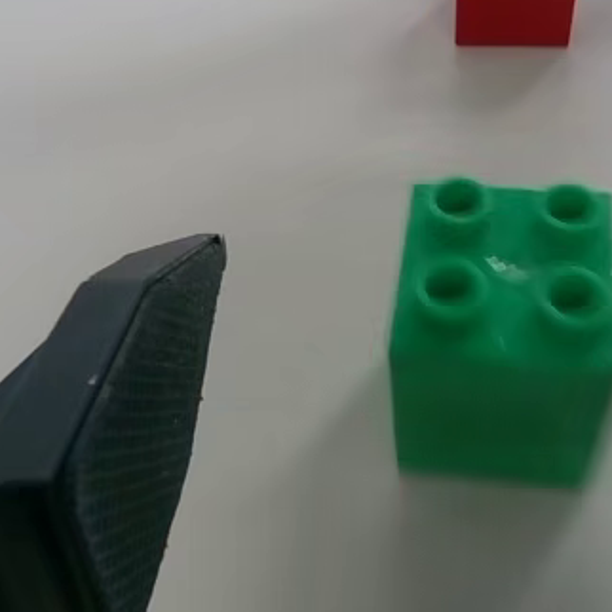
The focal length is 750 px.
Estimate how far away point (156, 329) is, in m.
0.075
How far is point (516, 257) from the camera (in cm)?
10.8
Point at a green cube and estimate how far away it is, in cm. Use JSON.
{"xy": [512, 329], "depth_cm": 9.9}
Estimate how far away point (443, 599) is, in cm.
10.8
